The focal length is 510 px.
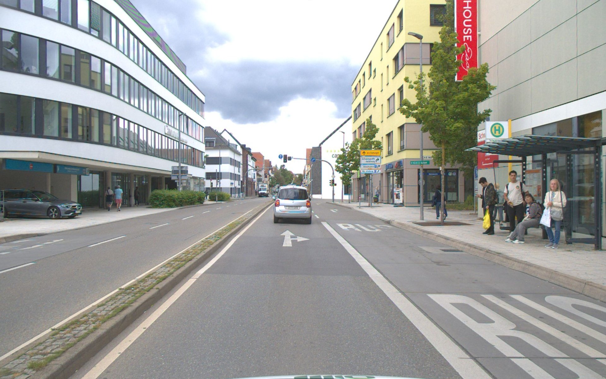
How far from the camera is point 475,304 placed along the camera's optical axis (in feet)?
22.6

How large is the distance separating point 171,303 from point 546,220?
917 centimetres

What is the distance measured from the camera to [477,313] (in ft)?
20.9

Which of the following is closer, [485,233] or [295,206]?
[485,233]

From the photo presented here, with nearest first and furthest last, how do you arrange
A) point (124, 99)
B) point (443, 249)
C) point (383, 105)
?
point (443, 249) < point (124, 99) < point (383, 105)

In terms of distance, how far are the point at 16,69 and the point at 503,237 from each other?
34105 millimetres

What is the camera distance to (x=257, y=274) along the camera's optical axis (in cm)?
914

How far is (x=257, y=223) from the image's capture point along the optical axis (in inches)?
846

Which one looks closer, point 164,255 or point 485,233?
point 164,255

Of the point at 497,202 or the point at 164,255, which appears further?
the point at 497,202

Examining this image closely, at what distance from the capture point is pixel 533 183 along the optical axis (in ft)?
48.2

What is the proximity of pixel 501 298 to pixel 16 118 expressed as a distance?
122 feet

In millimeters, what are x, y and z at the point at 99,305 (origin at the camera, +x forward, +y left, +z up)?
(5979, 2442, -1329)

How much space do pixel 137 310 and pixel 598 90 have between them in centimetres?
1389

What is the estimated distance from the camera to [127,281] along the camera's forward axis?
8.29 meters

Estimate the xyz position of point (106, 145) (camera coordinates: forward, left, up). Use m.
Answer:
(38.03, 15.05, 2.93)

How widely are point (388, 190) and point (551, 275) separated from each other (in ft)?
127

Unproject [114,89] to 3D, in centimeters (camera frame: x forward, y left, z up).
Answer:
(4170, 1587, 753)

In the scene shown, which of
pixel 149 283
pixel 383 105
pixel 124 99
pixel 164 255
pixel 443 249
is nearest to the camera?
pixel 149 283

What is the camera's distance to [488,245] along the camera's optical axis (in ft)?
41.4

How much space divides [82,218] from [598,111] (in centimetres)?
2469

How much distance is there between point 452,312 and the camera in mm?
6374

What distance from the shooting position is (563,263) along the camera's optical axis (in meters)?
9.52
